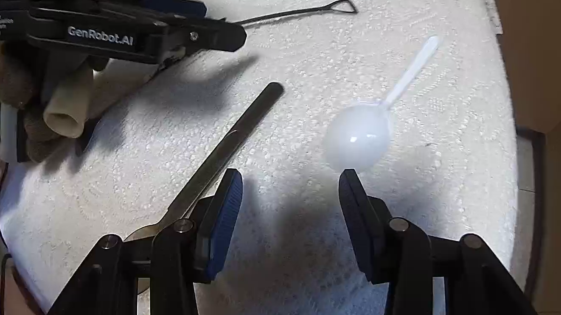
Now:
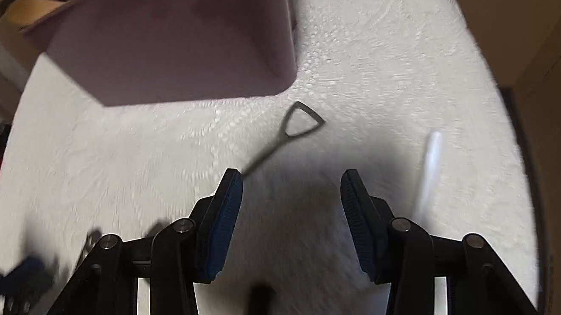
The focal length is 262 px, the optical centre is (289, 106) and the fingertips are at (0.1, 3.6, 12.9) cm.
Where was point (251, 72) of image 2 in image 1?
out of view
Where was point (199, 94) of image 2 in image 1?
out of view
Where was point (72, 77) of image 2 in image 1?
out of view
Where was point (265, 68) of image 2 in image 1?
out of view
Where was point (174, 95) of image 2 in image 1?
out of view
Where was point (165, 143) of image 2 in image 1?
[244, 6]
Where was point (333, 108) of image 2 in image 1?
[367, 9]
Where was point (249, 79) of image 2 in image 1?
out of view
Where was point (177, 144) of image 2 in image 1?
[254, 7]
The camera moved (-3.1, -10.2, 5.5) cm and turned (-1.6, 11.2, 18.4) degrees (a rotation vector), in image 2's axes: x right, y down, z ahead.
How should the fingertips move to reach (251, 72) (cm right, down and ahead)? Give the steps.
Same point in image 1: out of view, so can't triangulate
Depth: about 14.8 cm
Right of the camera = (x - centre x) * depth / focal length = (251 - 289) * 14.8 / 262 = -2.1 cm
Down from the camera = (y - centre y) * depth / focal length = (72 - 106) * 14.8 / 262 = -1.9 cm
From the fingertips = (right, down, depth) - fingertips = (-2.1, -1.9, 14.8) - (0.1, 3.6, 12.9) = (-2.2, -5.5, 1.9) cm
Between the fingers? no
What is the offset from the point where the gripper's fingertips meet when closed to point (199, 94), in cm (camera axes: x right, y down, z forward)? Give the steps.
Same point in image 1: out of view, so can't triangulate
Depth: about 16.7 cm
Right of the camera: about -6.0 cm
Down from the camera: about -0.8 cm
From the fingertips = (right, down, depth) - fingertips = (-6.0, -0.8, 16.7) - (0.1, 3.6, 12.9) = (-6.1, -4.4, 3.8) cm
Between the fingers? no
